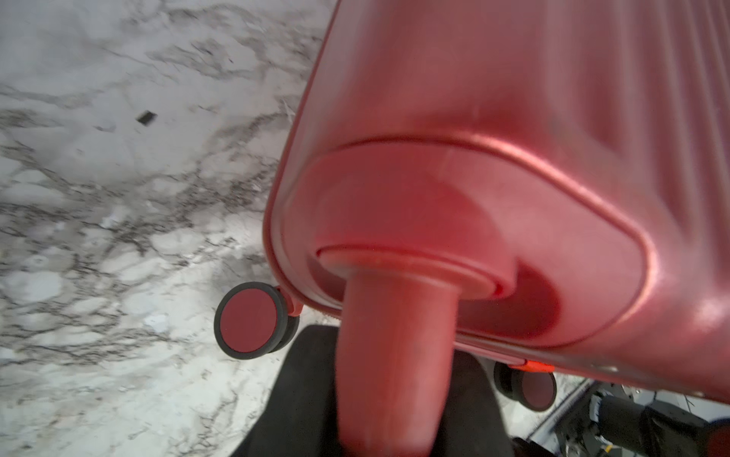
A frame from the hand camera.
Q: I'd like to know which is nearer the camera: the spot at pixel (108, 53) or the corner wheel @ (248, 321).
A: The corner wheel @ (248, 321) is closer to the camera.
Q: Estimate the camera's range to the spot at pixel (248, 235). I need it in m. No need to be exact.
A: About 0.26 metres from the camera.
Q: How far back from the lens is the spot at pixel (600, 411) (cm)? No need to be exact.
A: Somewhere near 39 centimetres.
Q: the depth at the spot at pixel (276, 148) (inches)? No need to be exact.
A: 11 inches.
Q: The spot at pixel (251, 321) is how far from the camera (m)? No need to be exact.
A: Estimated at 0.19 metres.
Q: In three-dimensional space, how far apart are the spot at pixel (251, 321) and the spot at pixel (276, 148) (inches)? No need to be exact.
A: Roughly 7 inches.
